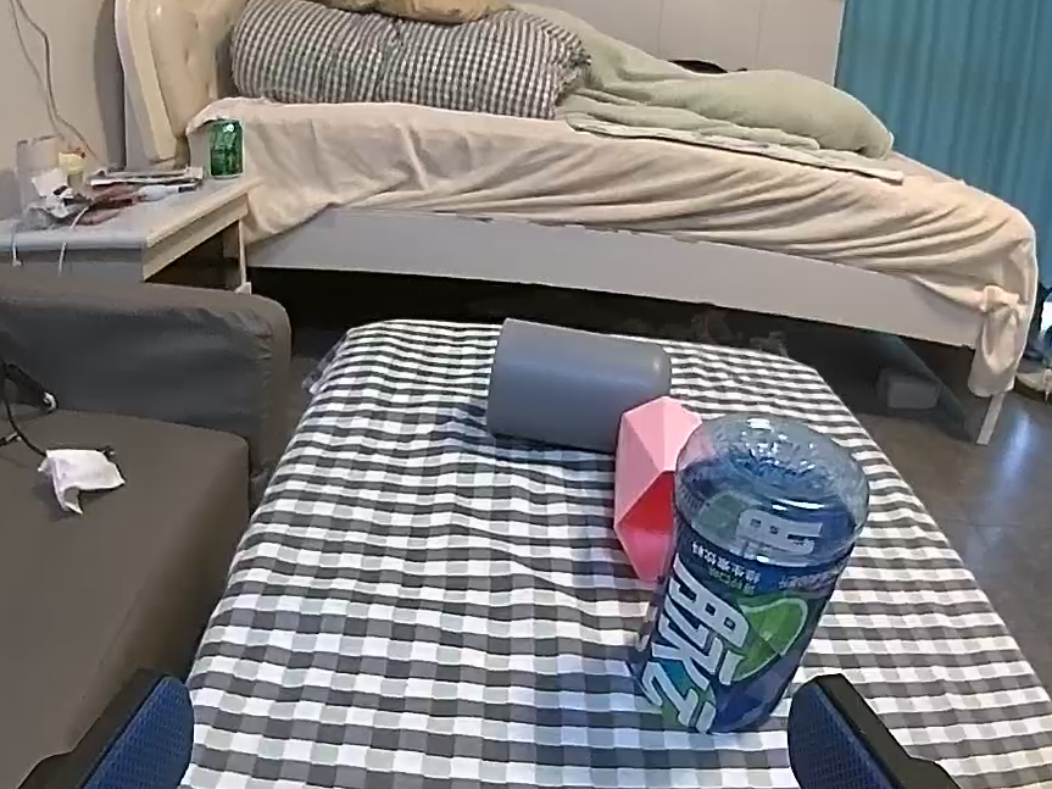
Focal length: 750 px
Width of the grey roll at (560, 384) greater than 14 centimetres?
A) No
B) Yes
A
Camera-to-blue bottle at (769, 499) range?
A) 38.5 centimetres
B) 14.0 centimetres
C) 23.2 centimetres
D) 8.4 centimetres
C
